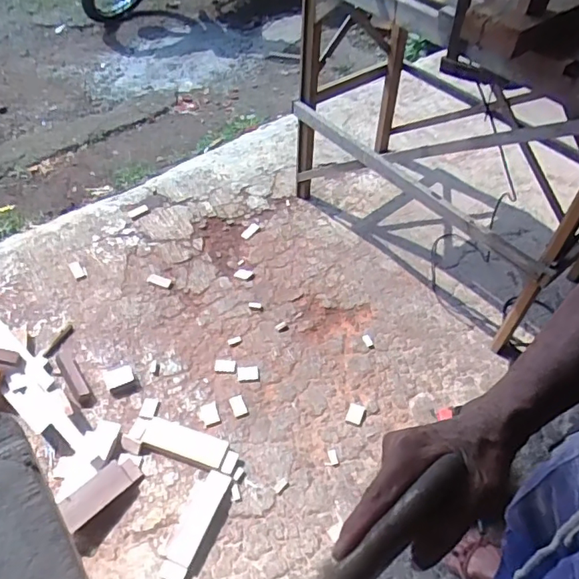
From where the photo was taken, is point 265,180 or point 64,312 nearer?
point 64,312

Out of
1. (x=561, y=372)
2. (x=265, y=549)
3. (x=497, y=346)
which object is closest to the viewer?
(x=561, y=372)

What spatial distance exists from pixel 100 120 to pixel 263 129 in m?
0.74

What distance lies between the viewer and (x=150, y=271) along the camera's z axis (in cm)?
168.1

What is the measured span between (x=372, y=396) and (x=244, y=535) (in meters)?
0.48

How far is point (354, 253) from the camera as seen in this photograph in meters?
1.74

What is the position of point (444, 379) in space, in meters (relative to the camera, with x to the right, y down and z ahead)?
(0.432, 0.250, 1.459)

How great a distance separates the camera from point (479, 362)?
148.9 cm

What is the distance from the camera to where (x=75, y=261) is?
1.68 m

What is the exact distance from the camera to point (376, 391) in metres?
1.43

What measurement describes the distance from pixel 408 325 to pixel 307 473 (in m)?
0.54

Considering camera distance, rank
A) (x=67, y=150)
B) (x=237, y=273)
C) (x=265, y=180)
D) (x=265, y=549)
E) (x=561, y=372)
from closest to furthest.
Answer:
1. (x=561, y=372)
2. (x=265, y=549)
3. (x=237, y=273)
4. (x=265, y=180)
5. (x=67, y=150)

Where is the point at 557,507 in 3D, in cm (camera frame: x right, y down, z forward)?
(33.9, 27.5, 66.4)

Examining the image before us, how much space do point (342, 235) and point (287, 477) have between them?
2.757 ft

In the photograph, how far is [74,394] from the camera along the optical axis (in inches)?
54.49

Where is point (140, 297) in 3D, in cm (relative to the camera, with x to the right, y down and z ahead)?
(-45.4, 2.3, 160.1)

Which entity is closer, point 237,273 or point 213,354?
point 213,354

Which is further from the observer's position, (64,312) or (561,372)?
(64,312)

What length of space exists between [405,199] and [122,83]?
1596 millimetres

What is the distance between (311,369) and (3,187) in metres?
1.43

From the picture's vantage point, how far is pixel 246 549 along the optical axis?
1185 millimetres

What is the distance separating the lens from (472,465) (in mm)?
350

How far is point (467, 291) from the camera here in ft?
5.43
